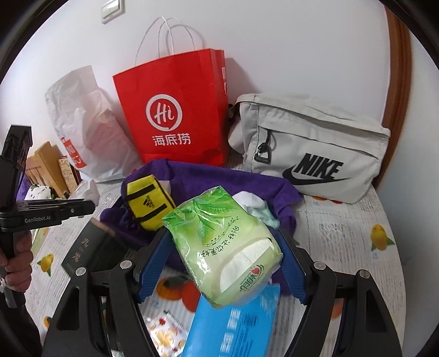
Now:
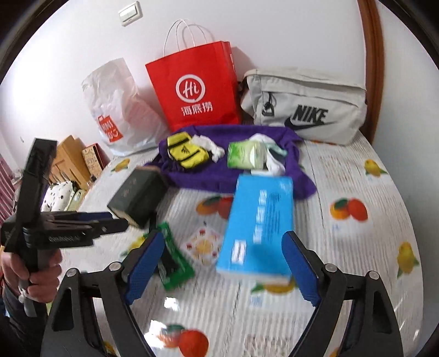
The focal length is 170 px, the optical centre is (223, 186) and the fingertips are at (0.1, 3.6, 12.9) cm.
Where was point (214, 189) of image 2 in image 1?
[180, 268]
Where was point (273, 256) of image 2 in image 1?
out of view
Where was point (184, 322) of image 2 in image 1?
out of view
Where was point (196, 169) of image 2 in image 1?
[159, 233]
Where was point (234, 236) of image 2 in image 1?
out of view
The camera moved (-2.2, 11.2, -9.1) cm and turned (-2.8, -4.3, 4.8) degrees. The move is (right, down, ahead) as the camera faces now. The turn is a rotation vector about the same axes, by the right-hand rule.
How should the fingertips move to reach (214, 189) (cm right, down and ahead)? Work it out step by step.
Match in image 1: (180, 268)
Lens distortion: too large to triangulate
Depth by eye ≈ 33.0 cm
Right of the camera ≈ -1.6 cm
Down from the camera ≈ 0.5 cm
From the fingertips = (right, down, depth) - fingertips = (-1.6, 0.5, 33.0) - (0.1, 3.6, 12.9) = (-1.7, -3.1, 20.1) cm
Would closing now pinch that exact spot? no
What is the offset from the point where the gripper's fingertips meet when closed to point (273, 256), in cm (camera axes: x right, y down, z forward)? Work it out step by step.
Match in image 1: out of view, so can't triangulate
Depth by eye ≈ 17.4 cm
Right of the camera ≈ 5.7 cm
Down from the camera ≈ 7.8 cm
From the fingertips = (right, down, depth) - fingertips = (5.7, 7.8, 17.4) - (0.1, 3.6, 12.9) = (5.6, 4.2, 4.5) cm
Would closing now pinch that exact spot? no
